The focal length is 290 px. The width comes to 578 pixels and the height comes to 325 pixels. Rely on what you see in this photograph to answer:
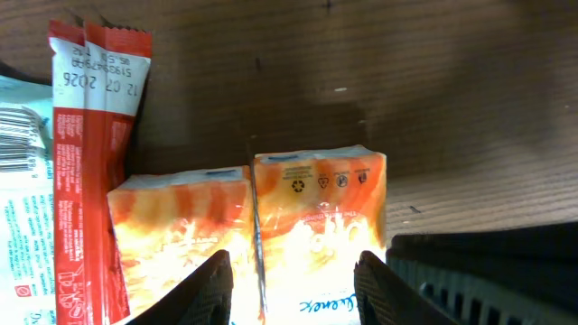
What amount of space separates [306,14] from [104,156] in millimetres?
97

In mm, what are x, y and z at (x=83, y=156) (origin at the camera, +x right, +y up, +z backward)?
(-74, 2, -103)

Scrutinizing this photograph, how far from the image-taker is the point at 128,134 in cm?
11.6

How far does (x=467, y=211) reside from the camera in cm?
15.4

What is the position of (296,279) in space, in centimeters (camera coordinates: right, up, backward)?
(0.2, -4.7, -11.9)

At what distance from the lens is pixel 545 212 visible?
0.16m

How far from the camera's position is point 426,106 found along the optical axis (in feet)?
0.45

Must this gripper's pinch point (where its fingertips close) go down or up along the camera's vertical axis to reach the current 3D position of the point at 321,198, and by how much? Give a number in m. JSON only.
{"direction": "up", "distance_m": 0.020}

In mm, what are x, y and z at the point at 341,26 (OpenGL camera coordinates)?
(22, 59, -126)

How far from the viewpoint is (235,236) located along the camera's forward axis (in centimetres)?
11.4

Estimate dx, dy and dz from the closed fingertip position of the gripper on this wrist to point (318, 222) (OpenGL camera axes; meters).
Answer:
(0.011, 0.011, -0.018)

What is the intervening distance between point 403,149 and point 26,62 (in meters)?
0.16

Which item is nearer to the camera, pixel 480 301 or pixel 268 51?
pixel 480 301

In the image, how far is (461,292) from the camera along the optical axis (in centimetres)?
8.9

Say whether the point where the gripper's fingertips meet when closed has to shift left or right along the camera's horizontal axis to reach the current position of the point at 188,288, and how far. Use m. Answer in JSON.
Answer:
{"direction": "left", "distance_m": 0.023}

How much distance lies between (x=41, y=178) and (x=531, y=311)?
155mm

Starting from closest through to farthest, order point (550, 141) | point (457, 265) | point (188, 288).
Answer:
point (188, 288) < point (457, 265) < point (550, 141)

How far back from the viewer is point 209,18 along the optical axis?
11.9 centimetres

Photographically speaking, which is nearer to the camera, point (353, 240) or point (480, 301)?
point (480, 301)

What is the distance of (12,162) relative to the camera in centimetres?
10.1

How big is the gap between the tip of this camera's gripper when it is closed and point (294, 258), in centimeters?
2.2

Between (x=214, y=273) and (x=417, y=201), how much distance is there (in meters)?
0.11

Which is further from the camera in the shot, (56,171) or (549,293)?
(56,171)

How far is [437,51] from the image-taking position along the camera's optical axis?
0.436 feet

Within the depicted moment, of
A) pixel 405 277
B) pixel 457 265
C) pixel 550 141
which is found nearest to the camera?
pixel 457 265

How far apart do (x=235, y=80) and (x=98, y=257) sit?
0.09 metres
